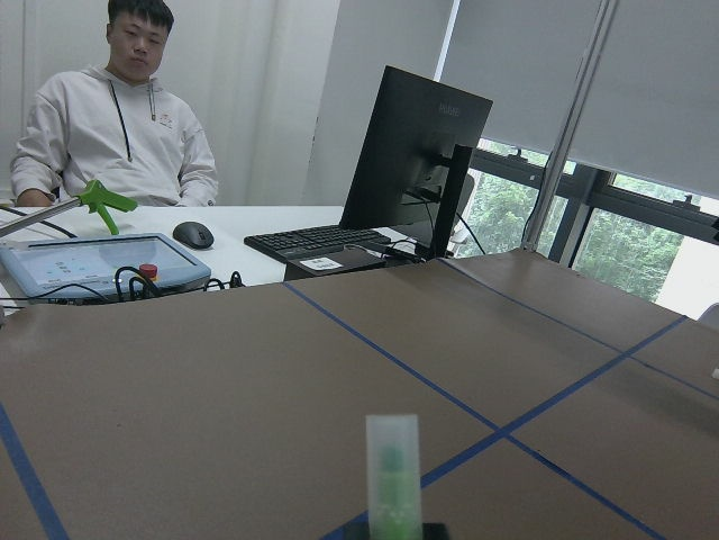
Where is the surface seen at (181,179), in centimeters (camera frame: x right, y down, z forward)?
(-63.6, -33.1, 186.3)

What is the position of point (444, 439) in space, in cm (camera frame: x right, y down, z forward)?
(8.5, 16.7, 52.0)

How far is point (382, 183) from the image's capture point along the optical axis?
1.073 meters

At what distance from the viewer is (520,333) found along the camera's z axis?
32.30 inches

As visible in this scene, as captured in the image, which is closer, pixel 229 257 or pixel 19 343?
pixel 19 343

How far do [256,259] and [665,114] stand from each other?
194.3 cm

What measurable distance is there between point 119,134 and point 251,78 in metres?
0.908

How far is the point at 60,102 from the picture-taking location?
1644 millimetres

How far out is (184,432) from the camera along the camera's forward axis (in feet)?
1.467

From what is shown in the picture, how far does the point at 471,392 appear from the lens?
616 mm

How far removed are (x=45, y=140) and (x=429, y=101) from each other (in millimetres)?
1254

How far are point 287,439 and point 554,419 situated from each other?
1.049 ft

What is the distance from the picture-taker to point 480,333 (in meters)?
0.785

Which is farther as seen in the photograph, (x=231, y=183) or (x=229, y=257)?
(x=231, y=183)

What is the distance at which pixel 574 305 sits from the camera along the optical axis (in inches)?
39.91

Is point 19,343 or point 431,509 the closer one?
point 431,509

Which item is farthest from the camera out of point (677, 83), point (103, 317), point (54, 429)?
point (677, 83)

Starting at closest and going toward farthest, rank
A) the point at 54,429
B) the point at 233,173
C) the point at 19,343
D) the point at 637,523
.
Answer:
1. the point at 54,429
2. the point at 637,523
3. the point at 19,343
4. the point at 233,173

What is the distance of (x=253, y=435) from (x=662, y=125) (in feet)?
7.709

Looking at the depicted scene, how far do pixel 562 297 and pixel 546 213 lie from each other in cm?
35.5

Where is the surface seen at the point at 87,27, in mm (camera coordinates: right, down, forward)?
(-1109, -995, 2114)

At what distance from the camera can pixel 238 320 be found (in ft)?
2.148

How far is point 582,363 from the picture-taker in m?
0.764
